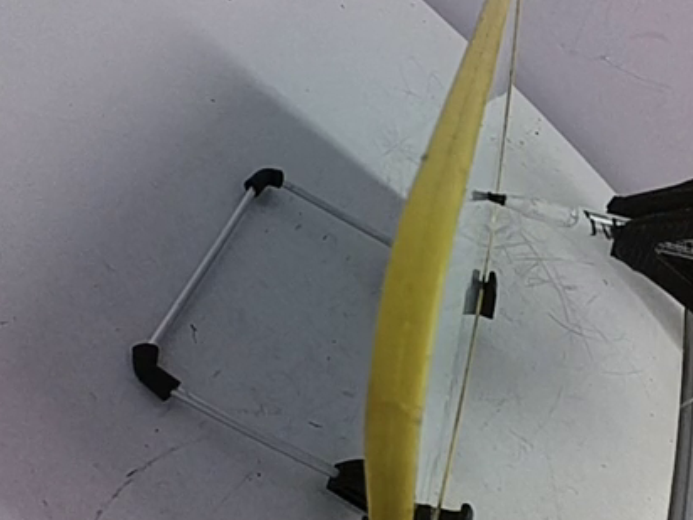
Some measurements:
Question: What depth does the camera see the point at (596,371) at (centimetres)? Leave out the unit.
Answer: 41.5

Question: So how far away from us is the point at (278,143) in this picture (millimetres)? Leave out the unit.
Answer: 367

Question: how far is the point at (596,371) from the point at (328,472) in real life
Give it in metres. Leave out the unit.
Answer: 0.264

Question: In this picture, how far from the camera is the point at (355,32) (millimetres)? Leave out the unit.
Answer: 531

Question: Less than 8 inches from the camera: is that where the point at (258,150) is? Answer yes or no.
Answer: no

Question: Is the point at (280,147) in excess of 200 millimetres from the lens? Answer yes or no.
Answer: yes

